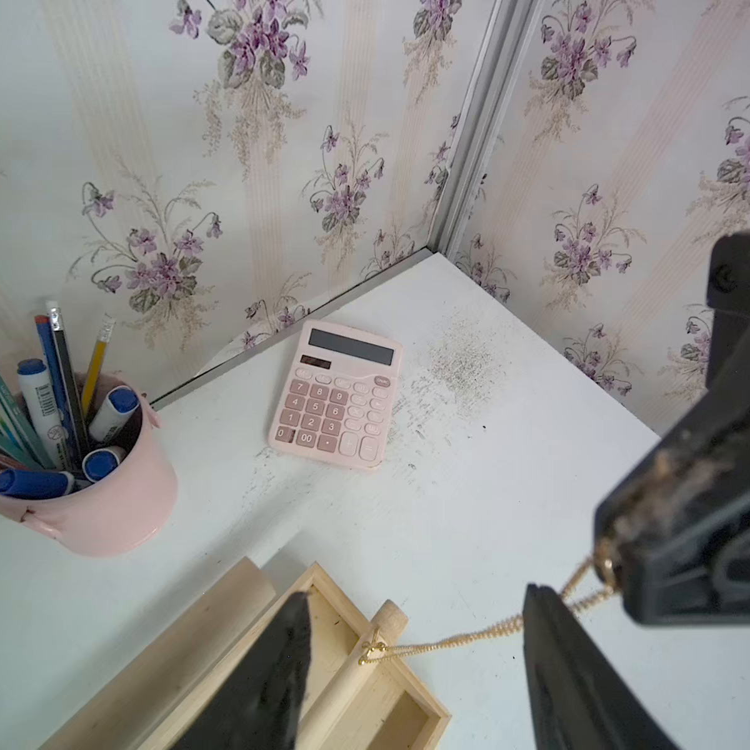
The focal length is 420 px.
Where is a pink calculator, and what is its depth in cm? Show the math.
Pixel: (334, 412)
Edge pixels: (322, 460), (354, 329)
Apparent size = sqrt((354 - 322)^2 + (460 - 329)^2) = 135 px
Actual size ≈ 14.6 cm
Depth = focal length * actual size / apparent size = 420 * 14.6 / 135 = 45.4 cm
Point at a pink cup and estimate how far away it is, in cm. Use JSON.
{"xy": [104, 519], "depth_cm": 29.8}
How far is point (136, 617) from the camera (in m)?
0.328
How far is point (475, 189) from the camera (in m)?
0.649
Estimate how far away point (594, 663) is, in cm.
7.0
